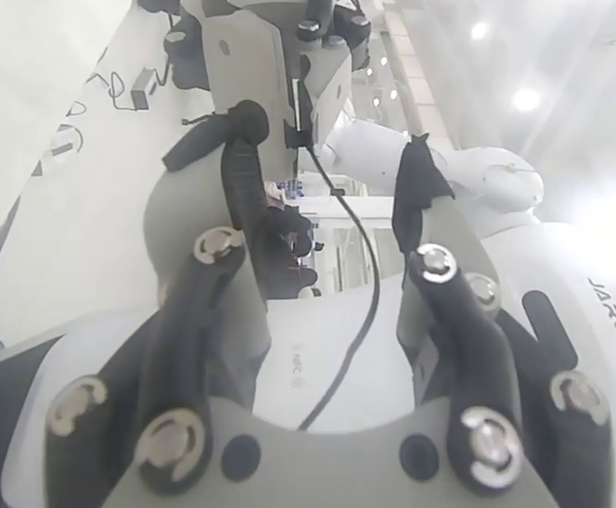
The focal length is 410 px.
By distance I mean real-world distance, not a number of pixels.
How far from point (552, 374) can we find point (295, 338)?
0.354 metres

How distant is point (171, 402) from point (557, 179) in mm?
5579

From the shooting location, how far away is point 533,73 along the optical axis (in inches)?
180.63

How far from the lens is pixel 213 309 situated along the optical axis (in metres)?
0.086

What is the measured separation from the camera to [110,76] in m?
2.009

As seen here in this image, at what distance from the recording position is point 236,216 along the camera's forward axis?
0.322 ft

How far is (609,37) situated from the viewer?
11.851 feet

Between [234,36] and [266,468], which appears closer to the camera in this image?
[266,468]

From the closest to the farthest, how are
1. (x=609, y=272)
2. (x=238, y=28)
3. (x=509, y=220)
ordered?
(x=238, y=28), (x=609, y=272), (x=509, y=220)

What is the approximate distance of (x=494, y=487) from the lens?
0.059 m

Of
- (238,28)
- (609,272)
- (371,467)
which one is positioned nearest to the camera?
(371,467)

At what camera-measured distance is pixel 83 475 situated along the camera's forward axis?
73mm

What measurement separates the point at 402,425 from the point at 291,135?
0.090m

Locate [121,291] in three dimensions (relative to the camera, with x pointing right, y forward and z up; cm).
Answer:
(-94.5, 231.8, -14.9)

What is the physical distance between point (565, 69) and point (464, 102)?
1.612m

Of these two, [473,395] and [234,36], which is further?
[234,36]

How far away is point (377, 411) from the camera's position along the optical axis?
378 mm

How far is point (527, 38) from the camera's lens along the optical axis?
455.4 cm

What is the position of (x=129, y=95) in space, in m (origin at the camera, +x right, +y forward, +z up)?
(-0.973, 2.211, 0.885)

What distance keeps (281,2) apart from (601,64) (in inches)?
201.42

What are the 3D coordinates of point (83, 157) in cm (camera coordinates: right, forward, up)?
(-98.7, 187.2, 45.5)

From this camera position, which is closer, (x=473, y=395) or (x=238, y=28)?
(x=473, y=395)

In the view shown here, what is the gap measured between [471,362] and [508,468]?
1.6 centimetres
